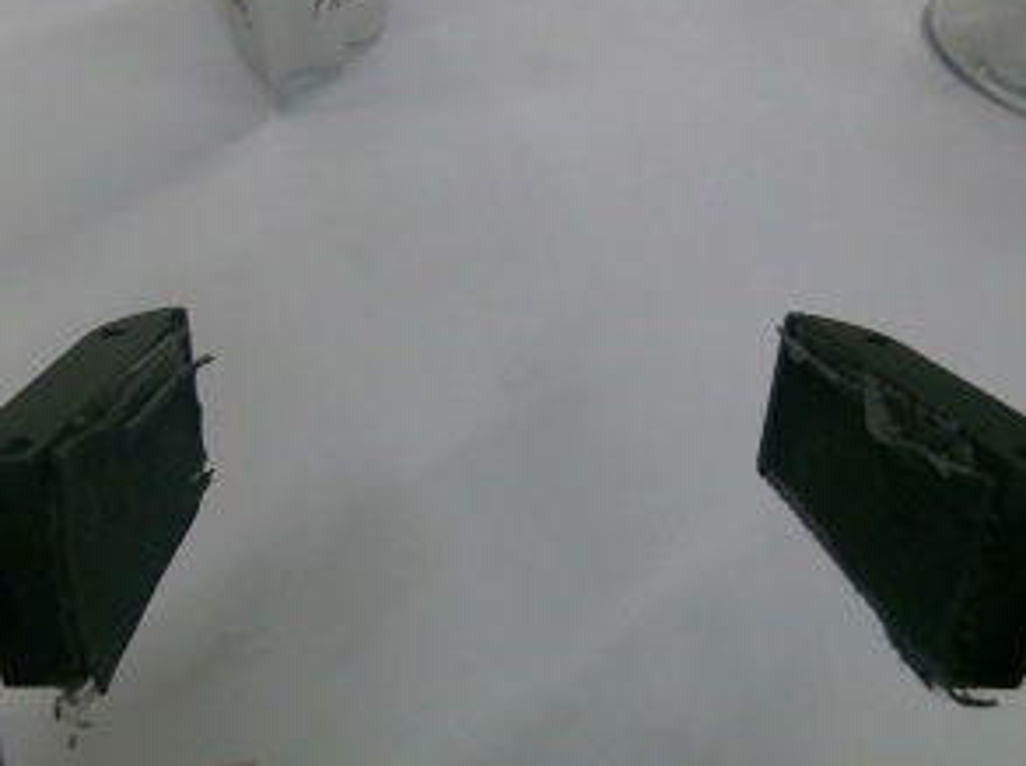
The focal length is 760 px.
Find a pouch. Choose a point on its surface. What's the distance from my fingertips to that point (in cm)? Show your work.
Where the fingertips would meet: pixel (467, 341), depth ≈ 10.8 cm
Pouch: pixel (299, 15), depth ≈ 18.6 cm
Forward = object depth - fingertip depth = 18.6 - 10.8 = 7.8 cm
Right of the fingertips ≈ -3.8 cm
Down from the fingertips ≈ -8.4 cm
Distance = √(forward² + right² + down²) = √(7.8² + (-3.8)² + (-8.4)²) = 12.1 cm
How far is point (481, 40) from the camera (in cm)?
22.6
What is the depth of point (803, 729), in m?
0.134
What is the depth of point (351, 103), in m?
0.203
